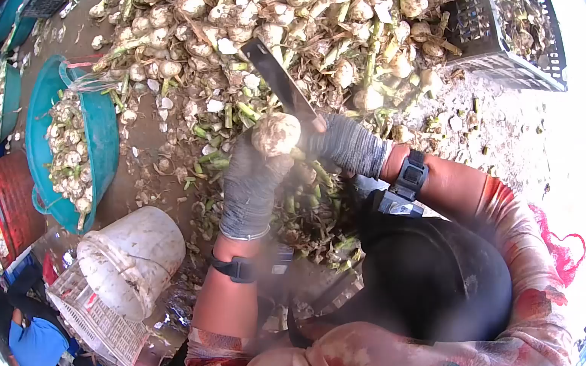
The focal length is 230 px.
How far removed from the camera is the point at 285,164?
0.264 m

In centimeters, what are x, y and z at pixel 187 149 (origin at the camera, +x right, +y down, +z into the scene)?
(-26.3, -8.7, 53.9)

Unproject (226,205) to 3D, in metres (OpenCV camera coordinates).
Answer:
(-0.080, 0.026, 0.272)

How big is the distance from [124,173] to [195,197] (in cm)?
28.3

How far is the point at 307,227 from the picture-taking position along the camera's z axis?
55.1 centimetres

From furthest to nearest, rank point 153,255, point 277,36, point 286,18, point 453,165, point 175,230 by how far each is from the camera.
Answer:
point 175,230 → point 153,255 → point 277,36 → point 286,18 → point 453,165

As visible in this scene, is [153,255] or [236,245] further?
[153,255]

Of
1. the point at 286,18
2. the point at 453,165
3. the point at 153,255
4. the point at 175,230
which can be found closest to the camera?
the point at 453,165

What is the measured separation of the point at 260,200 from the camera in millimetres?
261

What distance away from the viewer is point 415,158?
0.267 metres

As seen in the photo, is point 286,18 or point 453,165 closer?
point 453,165

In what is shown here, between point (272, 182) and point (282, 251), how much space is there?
0.101 metres

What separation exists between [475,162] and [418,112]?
0.234 meters

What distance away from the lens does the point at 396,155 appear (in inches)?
10.88

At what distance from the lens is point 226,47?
36.7 centimetres

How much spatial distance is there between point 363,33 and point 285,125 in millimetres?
237

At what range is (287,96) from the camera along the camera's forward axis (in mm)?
301

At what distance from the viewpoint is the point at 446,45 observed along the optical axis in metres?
0.333

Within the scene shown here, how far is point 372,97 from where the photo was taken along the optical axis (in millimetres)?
423

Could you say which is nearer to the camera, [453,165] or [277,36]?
[453,165]

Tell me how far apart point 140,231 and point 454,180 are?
0.650 metres

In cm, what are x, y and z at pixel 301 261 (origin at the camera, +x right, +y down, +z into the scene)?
(2.4, 22.3, 63.5)

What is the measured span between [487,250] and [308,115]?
0.262m
